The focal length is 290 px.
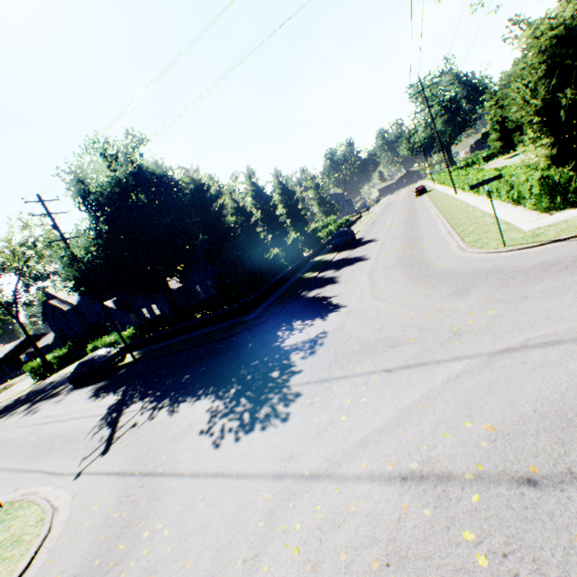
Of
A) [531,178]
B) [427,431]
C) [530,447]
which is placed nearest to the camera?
[530,447]

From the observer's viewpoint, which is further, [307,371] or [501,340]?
[307,371]

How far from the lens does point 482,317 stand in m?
6.86

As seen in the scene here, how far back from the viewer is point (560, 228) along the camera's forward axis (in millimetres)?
9703

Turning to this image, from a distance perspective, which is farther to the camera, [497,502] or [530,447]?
[530,447]

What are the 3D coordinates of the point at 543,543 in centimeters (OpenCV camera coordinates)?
(247, 247, 280)

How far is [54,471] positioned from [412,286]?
13.5 meters

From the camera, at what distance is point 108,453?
8.62m

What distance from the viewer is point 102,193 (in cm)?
2019

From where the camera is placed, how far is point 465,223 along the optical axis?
16.2 meters

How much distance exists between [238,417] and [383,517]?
14.7 ft

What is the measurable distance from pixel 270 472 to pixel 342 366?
3.22 metres

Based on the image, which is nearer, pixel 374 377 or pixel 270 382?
pixel 374 377

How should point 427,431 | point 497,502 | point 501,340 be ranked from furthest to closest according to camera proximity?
point 501,340 > point 427,431 > point 497,502

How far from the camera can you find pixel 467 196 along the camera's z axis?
2561 cm

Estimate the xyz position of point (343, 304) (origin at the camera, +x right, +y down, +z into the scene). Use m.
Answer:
(2.36, 0.67, 12.27)

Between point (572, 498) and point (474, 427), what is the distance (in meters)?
1.27

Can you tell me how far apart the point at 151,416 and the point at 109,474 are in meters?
2.50

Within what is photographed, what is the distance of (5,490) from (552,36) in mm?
20552

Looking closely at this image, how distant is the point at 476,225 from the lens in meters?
14.7

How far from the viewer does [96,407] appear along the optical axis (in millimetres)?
13625

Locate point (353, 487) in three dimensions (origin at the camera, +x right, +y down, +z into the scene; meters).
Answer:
(0.95, 2.89, 4.20)

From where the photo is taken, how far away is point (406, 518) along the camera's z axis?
3518 millimetres
